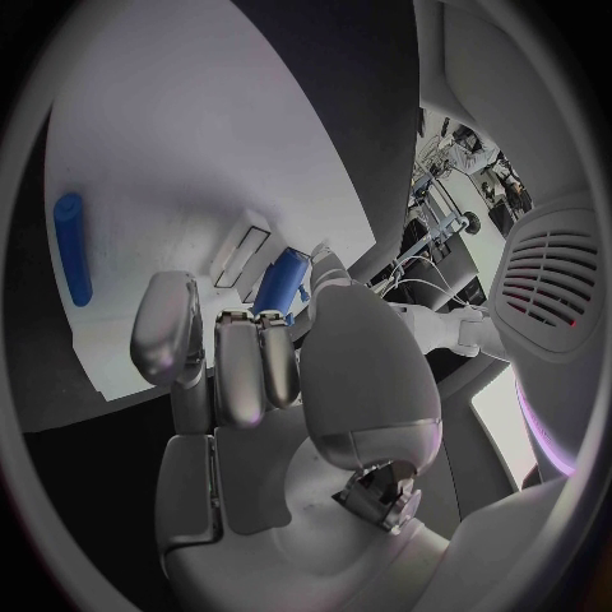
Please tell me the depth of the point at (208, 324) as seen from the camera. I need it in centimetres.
19 cm.
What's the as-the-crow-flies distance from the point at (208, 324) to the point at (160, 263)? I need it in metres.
0.11 m.
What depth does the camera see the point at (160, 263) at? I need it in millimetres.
90 mm.
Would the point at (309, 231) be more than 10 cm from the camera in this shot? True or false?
True.
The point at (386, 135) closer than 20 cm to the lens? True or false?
True.
